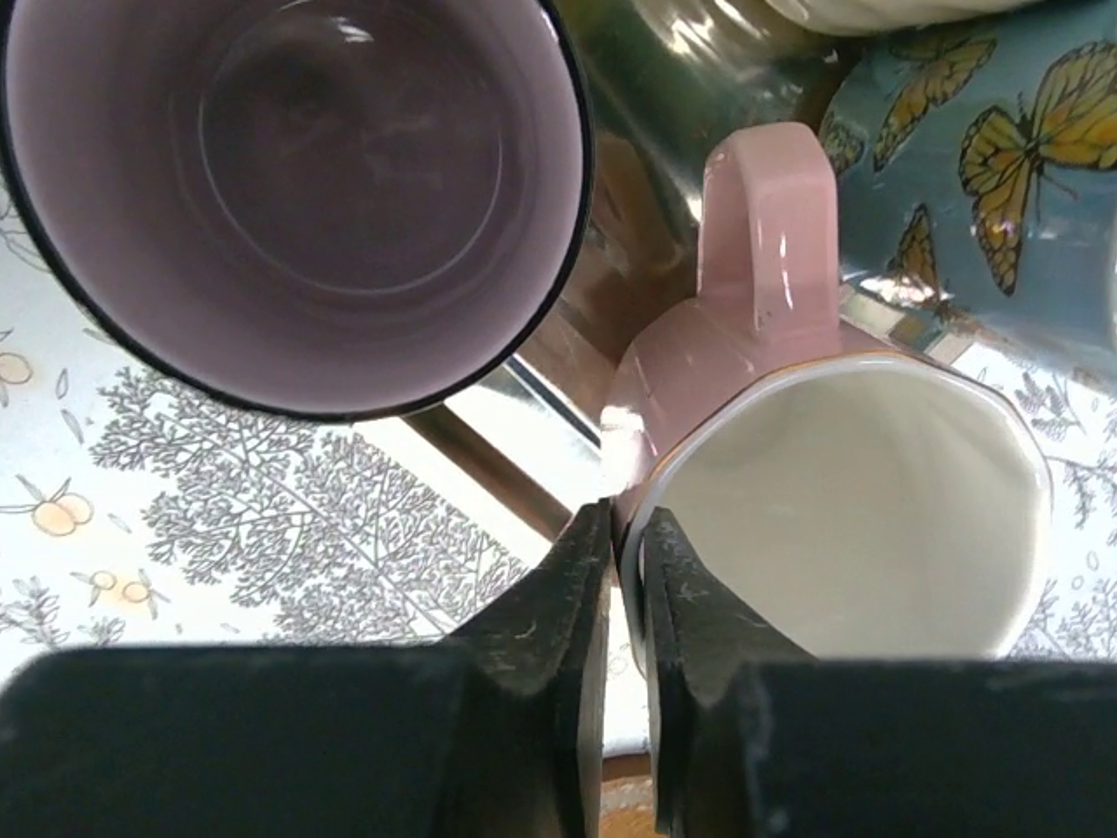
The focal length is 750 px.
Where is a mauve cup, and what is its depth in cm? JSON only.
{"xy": [297, 166], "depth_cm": 18.6}
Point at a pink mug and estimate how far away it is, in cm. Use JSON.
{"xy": [847, 472], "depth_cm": 17.6}
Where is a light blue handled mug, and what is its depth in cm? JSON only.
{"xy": [1103, 161], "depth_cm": 12.6}
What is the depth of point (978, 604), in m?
0.15
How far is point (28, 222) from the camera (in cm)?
11.1
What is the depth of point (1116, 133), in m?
0.12
